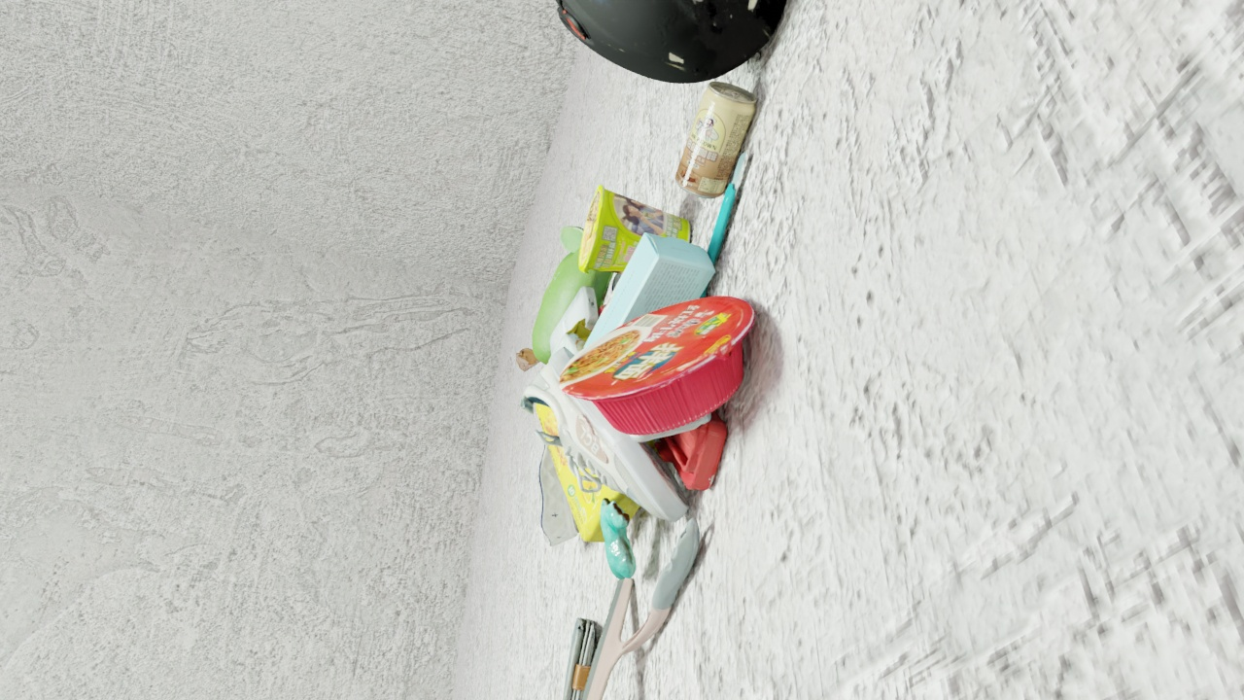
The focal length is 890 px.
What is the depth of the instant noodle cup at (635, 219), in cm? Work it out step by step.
Edge pixels: (583, 228), (691, 228)
Real span across the view: about 13.7 cm
Apparent span = 691 - 583 = 108 px
Depth = focal length * real span / apparent span = 890 * 13.7 / 108 = 112.9 cm
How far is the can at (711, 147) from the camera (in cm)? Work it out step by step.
Edge pixels: (737, 86), (696, 195)
Real span across the view: about 12.7 cm
Apparent span = sqrt((737 - 696)^2 + (195 - 86)^2) = 116 px
Depth = focal length * real span / apparent span = 890 * 12.7 / 116 = 97.4 cm
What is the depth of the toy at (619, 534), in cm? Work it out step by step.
Edge pixels: (609, 500), (621, 579)
Real span across the view: about 8.8 cm
Apparent span = sqrt((621 - 609)^2 + (579 - 500)^2) = 80 px
Depth = focal length * real span / apparent span = 890 * 8.8 / 80 = 97.9 cm
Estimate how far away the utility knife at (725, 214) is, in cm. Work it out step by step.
Edge pixels: (746, 151), (710, 260)
Real span across the view: about 12.5 cm
Apparent span = sqrt((746 - 710)^2 + (260 - 151)^2) = 115 px
Depth = focal length * real span / apparent span = 890 * 12.5 / 115 = 96.7 cm
